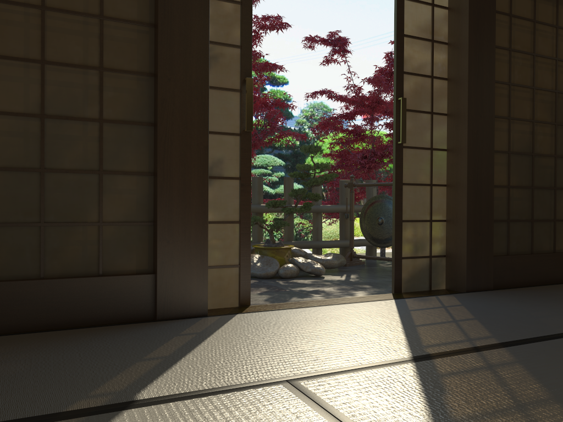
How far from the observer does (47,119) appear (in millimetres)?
2262

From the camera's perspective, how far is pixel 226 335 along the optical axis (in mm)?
2114

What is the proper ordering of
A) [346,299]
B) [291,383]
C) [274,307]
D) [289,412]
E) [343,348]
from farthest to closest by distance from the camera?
[346,299]
[274,307]
[343,348]
[291,383]
[289,412]

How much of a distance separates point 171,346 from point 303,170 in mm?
3256

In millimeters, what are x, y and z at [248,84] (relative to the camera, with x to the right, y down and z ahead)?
(-187, -713, 2743)

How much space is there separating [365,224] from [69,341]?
13.1ft

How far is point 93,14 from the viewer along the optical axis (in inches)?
92.0

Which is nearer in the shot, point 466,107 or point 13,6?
point 13,6

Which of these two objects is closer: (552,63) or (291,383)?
(291,383)

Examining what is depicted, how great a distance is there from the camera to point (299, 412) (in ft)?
4.35

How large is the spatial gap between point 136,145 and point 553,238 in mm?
3188

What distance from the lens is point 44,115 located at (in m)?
2.25

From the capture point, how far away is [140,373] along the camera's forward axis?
5.33ft

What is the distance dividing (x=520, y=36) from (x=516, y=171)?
1.00 metres

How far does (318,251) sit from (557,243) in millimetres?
2764

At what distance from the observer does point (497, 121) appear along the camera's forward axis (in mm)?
3509

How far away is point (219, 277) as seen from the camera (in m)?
2.74

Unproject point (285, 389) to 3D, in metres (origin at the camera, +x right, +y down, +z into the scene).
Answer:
(0.01, 0.55, 1.49)

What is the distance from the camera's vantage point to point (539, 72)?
3.69m

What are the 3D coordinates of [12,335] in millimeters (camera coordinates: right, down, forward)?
(-1153, 534, 2089)

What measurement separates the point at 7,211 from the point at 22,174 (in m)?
0.18

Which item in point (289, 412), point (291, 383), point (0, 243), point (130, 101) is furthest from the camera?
point (130, 101)

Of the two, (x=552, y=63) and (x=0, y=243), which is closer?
(x=0, y=243)
